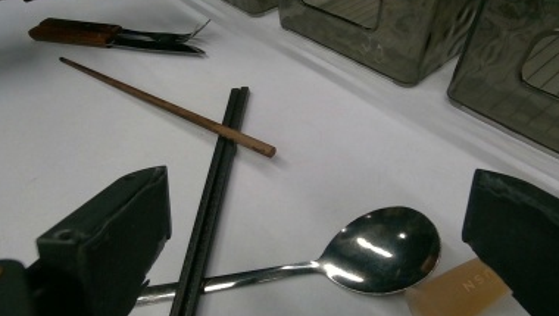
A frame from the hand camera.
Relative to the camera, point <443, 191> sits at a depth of 7 inches.
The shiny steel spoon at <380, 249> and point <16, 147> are 10 inches apart.
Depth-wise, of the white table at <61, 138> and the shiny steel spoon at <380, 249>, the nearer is the shiny steel spoon.
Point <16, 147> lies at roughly 9 inches from the camera.
